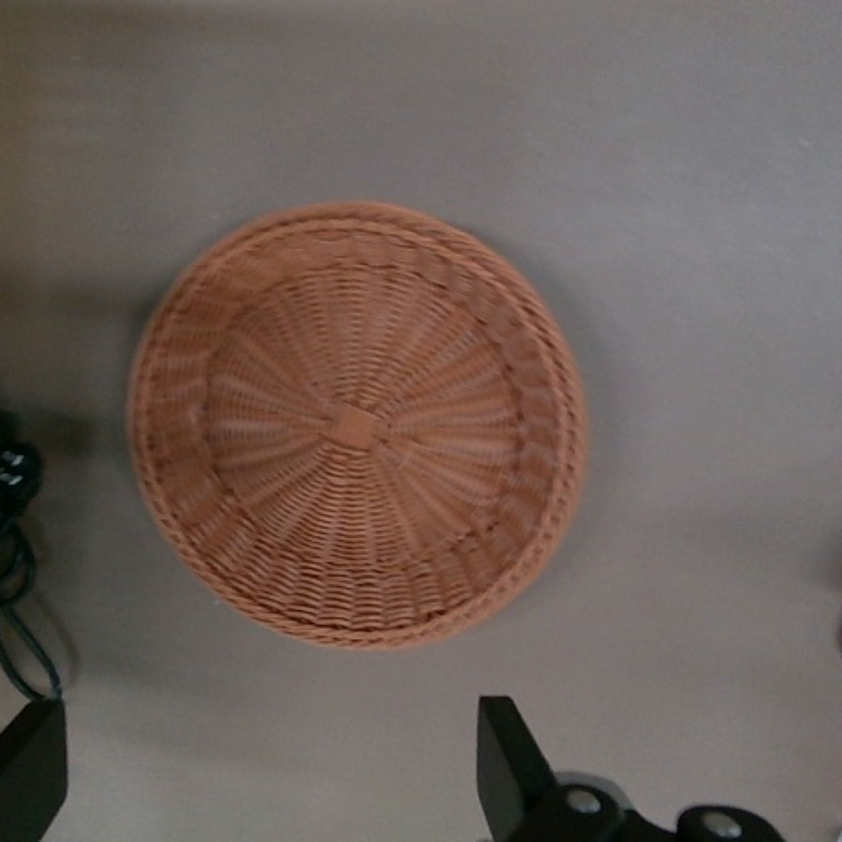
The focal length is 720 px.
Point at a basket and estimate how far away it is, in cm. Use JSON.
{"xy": [358, 409], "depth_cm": 49.6}
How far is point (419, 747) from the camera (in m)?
0.567
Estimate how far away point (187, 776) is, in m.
0.608
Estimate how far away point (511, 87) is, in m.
0.440
